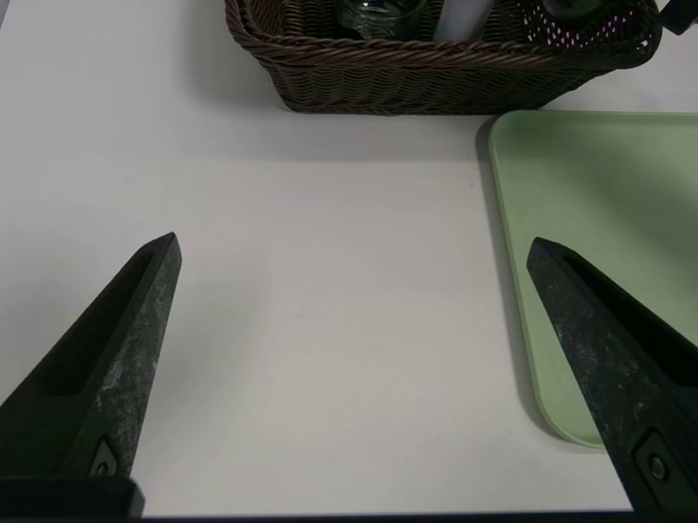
I want to know how far the table at pixel (307, 364) is from point (305, 264). Round it. Say it as you would aloud.

seven centimetres

I want to know how far point (473, 102) is from point (33, 134). Round it. Say it as you would aloud.

thirty-six centimetres

I want to know how far point (633, 183) is from point (108, 306). Round it. Say it as you would aloud.

forty-two centimetres

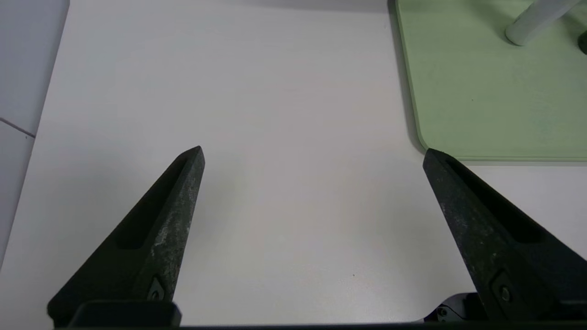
I want to know how far point (111, 214) is from the tray at pixel (481, 91). Round it. Say it as you would aloud.

forty-six centimetres

I want to know how far point (528, 296) is from point (116, 281). Round it. Say it as you would aloud.

nine centimetres

I want to know how far point (228, 237) is from point (384, 280). Round it. Say it as you would aloud.

sixteen centimetres

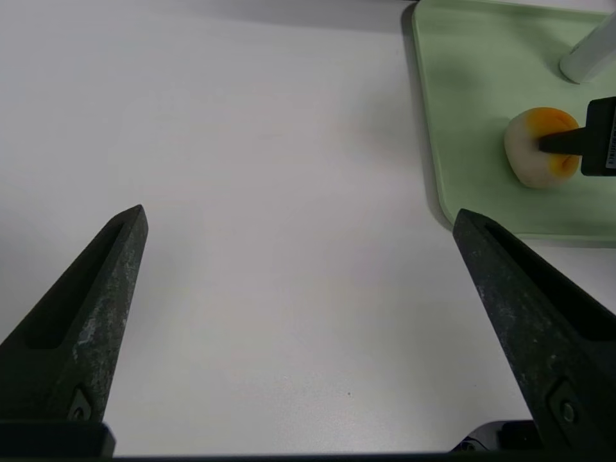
I want to know how far the tray at pixel (478, 77) is from the egg at pixel (529, 161). Round it. Say it as you would aloud.

twelve centimetres

I want to know how far point (432, 143) is from point (521, 265). Round it. Say it as you would aloud.

thirty-one centimetres

I want to know how far point (226, 242) is from point (332, 273). Round it. Say it as you would aloud.

nine centimetres

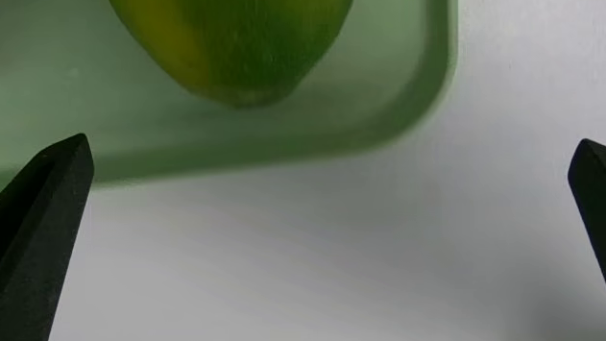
I want to know how far point (142, 79) is from point (150, 261). Round it. Say it as you would aloud.

eight centimetres

I want to know how far point (192, 259) is from point (11, 250). Round it. Say it as you would aloud.

seventeen centimetres

I want to know how far point (518, 76) is from point (310, 309). Round it. Say it as you would aloud.

thirteen centimetres

